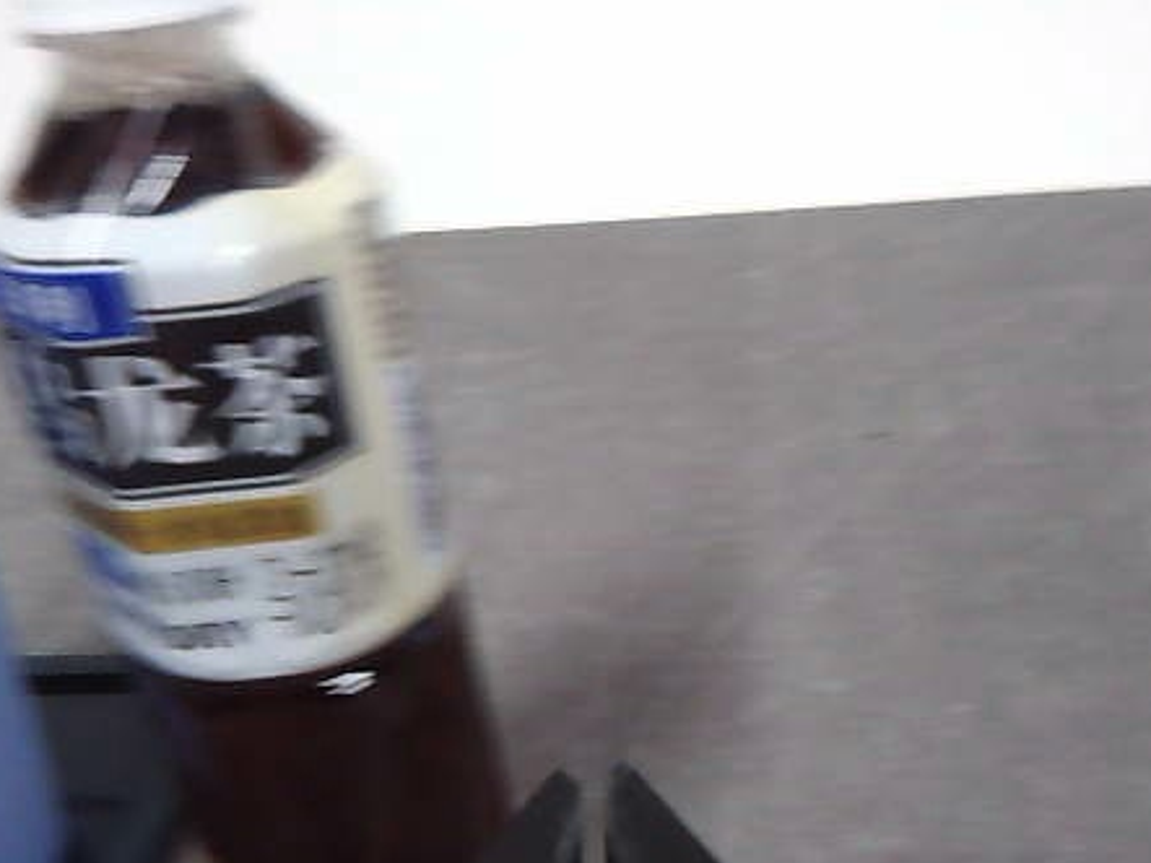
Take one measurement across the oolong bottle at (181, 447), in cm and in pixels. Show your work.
Actual size ≈ 5.9 cm
Edges: (57, 497), (403, 360)
Size in pixels = √((403 - 57)² + (497 - 360)²) = 372 px
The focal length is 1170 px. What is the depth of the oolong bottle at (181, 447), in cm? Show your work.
Distance from the camera = focal length × actual size / size in pixels = 1170 × 5.9 / 372 = 18.6 cm
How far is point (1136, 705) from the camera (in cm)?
29.9
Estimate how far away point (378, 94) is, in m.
0.64
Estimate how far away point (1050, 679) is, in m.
0.31
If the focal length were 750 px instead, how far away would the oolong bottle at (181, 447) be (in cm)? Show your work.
Distance from the camera = focal length × actual size / size in pixels = 750 × 5.9 / 372 = 11.9 cm
